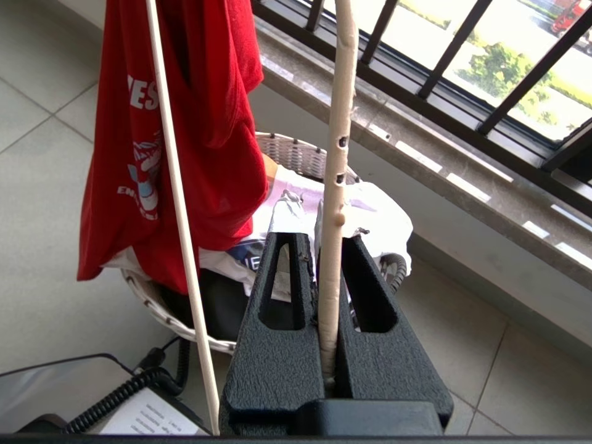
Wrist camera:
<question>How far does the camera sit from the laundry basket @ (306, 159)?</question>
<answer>26.4 inches</answer>
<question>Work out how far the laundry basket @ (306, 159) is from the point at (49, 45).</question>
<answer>35.4 inches</answer>
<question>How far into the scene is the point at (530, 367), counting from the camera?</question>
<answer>36.4 inches</answer>
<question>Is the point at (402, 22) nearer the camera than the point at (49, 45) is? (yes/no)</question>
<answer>Yes</answer>
